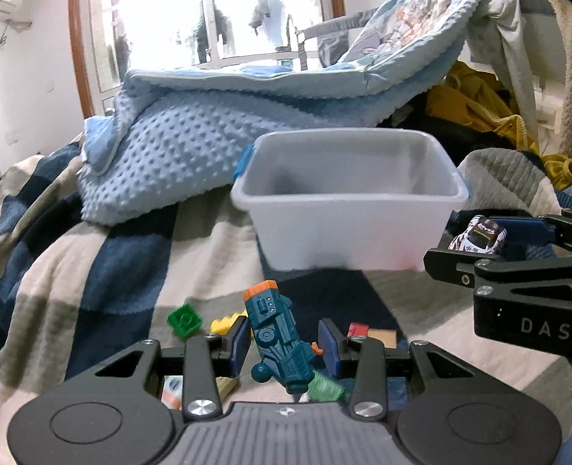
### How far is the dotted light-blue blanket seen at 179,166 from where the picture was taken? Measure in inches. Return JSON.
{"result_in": 16.2}

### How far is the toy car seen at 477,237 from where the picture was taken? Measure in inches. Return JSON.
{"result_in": 5.6}

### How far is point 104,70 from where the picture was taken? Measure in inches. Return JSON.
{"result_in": 70.6}

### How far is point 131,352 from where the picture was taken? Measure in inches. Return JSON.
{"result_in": 3.1}

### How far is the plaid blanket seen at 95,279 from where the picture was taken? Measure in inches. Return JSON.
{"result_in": 13.5}

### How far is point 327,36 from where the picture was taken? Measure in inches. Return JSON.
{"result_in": 42.6}

